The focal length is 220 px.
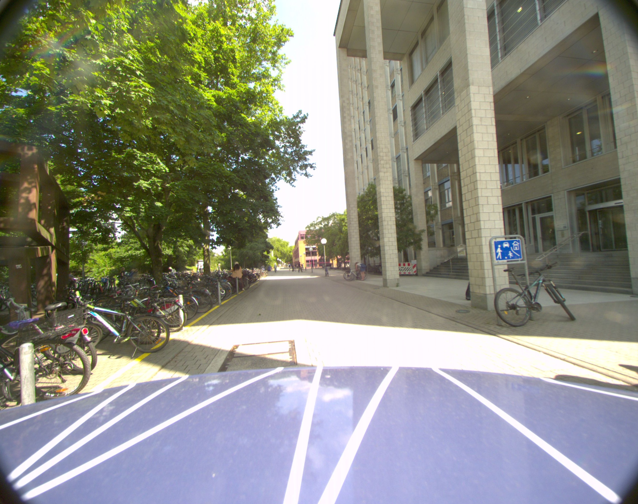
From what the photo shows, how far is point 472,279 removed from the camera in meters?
5.70

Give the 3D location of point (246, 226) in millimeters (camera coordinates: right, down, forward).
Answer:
(-3599, -1339, 10863)

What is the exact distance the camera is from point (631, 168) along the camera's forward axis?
6.51m

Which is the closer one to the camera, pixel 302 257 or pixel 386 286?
pixel 386 286

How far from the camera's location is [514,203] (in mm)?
15139

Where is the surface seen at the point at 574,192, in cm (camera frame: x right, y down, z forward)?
(1416, -342, 1246)

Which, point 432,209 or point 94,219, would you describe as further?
point 432,209

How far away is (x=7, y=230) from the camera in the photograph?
5246 millimetres

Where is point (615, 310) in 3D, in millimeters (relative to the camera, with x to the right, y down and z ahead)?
(7217, 1375, 5483)

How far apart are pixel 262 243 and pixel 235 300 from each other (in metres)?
43.6

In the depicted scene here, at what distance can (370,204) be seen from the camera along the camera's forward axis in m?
20.3

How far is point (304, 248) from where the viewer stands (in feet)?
238

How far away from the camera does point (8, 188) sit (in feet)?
22.0

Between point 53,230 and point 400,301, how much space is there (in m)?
11.7

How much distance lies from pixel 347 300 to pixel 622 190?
29.5 ft

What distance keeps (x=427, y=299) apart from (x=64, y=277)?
1356cm

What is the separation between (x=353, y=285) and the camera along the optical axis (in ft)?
46.2

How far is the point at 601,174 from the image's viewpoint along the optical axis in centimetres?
1100

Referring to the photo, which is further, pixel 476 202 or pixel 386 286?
pixel 386 286

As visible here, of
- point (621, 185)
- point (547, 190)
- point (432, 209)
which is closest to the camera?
point (621, 185)

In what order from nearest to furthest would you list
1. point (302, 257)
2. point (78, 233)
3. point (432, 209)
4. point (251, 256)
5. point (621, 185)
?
point (621, 185) → point (78, 233) → point (432, 209) → point (251, 256) → point (302, 257)

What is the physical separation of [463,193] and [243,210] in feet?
25.4

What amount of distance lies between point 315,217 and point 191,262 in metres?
29.4
